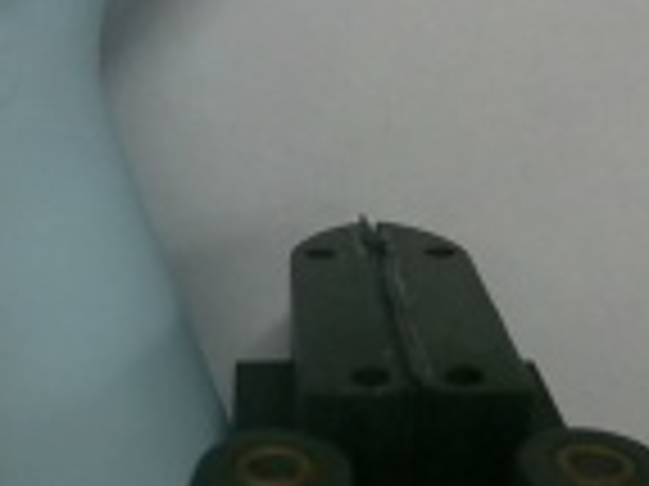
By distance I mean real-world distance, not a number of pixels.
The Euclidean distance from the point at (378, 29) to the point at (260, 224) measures 3 centimetres.
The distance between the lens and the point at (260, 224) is 12 centimetres.
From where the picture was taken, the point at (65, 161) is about 10 centimetres away.
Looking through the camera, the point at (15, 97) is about 9 centimetres away.
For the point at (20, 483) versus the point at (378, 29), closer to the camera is the point at (20, 483).
